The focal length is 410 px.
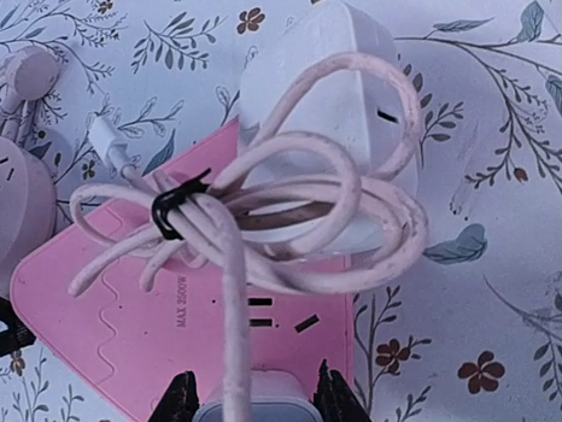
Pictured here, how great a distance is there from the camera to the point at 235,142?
0.133m

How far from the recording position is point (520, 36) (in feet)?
0.496

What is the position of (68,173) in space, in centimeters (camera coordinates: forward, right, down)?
(22.4, -12.8, -2.2)

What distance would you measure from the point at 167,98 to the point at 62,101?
92mm

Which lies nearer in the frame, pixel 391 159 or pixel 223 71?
pixel 391 159

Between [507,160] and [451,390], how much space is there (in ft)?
0.296

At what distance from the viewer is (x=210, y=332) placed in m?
0.116

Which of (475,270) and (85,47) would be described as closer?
(475,270)

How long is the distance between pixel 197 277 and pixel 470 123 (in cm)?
12.1

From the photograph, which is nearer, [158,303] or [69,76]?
[158,303]

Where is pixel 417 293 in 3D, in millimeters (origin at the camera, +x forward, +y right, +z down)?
(149, 52, 32)

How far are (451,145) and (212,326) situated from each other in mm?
113

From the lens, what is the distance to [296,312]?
0.408 feet

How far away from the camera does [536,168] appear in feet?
0.463

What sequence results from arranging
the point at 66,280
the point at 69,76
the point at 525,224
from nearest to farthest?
1. the point at 66,280
2. the point at 525,224
3. the point at 69,76

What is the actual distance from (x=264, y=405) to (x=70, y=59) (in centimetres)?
26.8

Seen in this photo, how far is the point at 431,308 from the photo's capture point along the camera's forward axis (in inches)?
5.74

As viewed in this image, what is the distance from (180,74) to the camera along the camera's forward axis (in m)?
0.209

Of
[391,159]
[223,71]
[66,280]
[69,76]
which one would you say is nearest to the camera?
[391,159]

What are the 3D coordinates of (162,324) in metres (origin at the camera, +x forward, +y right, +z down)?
(0.116, -0.035, 0.034)

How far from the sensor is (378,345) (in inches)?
5.89

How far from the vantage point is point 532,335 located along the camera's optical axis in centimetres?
13.0

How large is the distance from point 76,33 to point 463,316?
0.973ft
